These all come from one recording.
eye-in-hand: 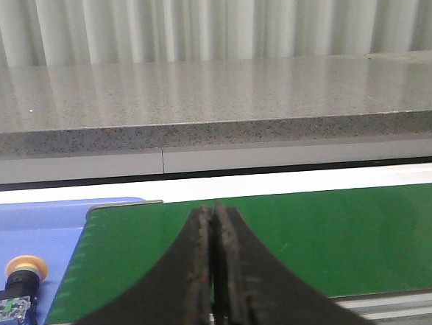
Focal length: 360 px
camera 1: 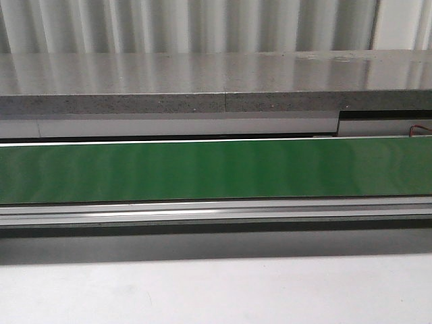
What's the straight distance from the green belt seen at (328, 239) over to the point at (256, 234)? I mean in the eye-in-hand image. roughly 6.3 centimeters
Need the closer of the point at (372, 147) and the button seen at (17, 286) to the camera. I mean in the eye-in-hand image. the button seen at (17, 286)
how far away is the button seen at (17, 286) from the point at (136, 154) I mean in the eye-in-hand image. roughly 27.4 centimeters
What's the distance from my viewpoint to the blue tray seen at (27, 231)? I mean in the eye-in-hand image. roughly 45.9 centimeters
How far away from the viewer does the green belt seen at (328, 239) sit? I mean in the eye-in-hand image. roughly 32.5 centimeters
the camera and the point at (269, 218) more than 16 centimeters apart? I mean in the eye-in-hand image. yes
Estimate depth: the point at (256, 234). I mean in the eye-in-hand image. roughly 33.4 centimeters
